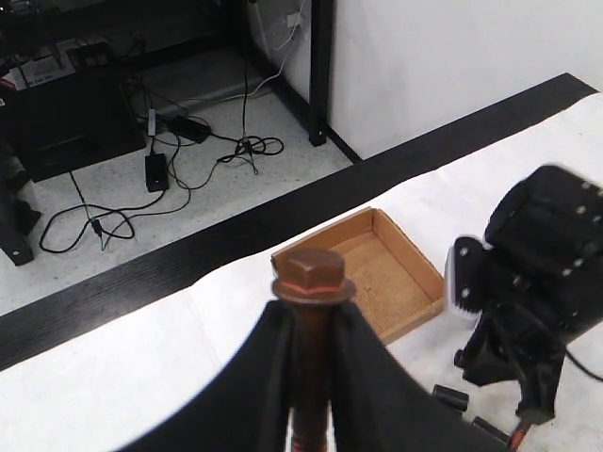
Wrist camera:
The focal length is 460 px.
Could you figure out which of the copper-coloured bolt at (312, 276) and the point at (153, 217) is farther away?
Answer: the point at (153, 217)
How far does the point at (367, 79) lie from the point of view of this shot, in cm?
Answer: approximately 140.1 centimetres
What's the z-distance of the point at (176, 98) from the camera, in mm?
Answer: approximately 1977 millimetres
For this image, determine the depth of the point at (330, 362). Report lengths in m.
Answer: approximately 0.110 metres
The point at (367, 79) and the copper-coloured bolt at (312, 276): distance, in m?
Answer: approximately 1.370 metres
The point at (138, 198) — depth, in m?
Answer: approximately 1.636 metres
